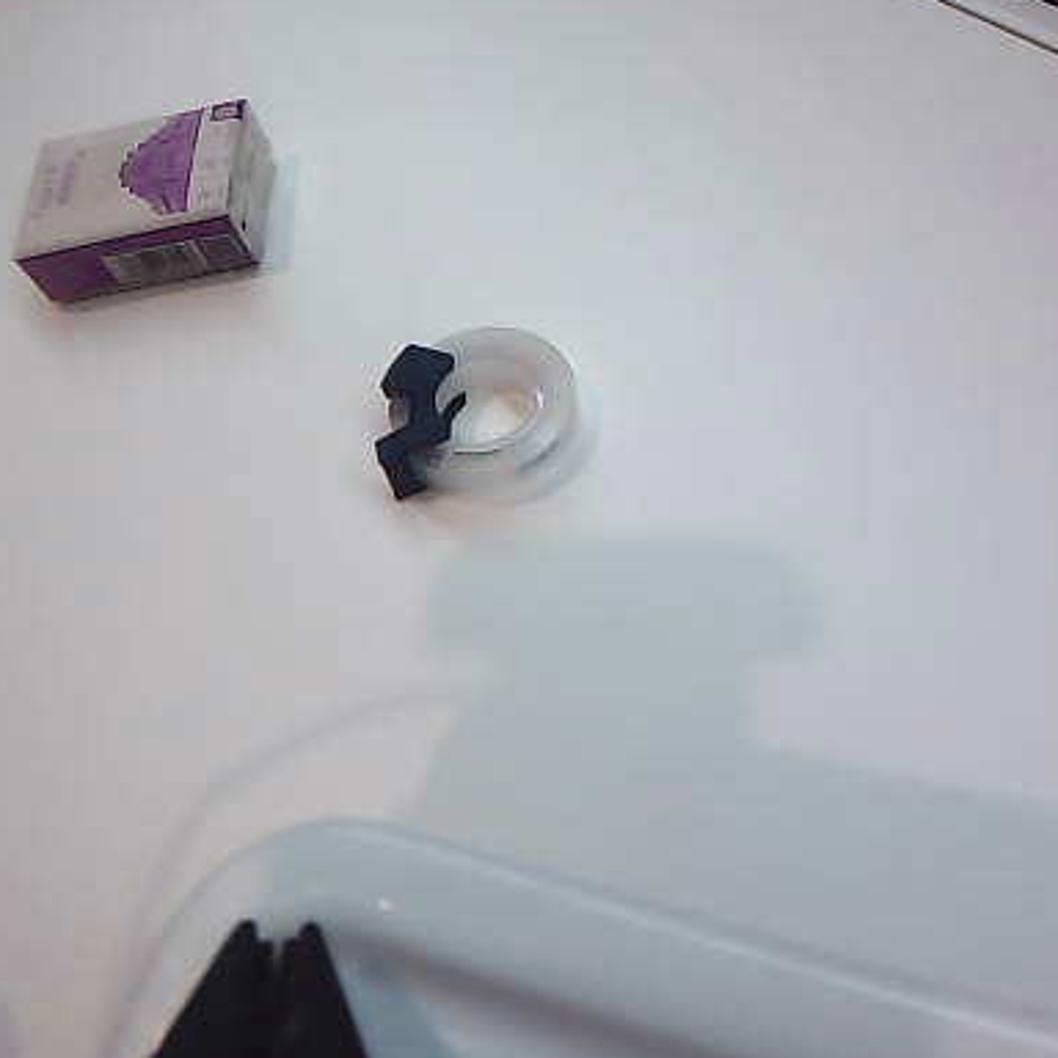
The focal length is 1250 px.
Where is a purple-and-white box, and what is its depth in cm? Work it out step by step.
Pixel: (158, 199)
Endpoints: (20, 227), (271, 177)
Apparent size = √((271 - 20)² + (227 - 177)²) = 256 px
Real size ≈ 8.2 cm
Distance from the camera = focal length × real size / apparent size = 1250 × 8.2 / 256 = 40.0 cm
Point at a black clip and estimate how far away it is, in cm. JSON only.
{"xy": [417, 373], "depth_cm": 33.2}
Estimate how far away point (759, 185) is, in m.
0.354
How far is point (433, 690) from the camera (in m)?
0.296
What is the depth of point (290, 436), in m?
0.356
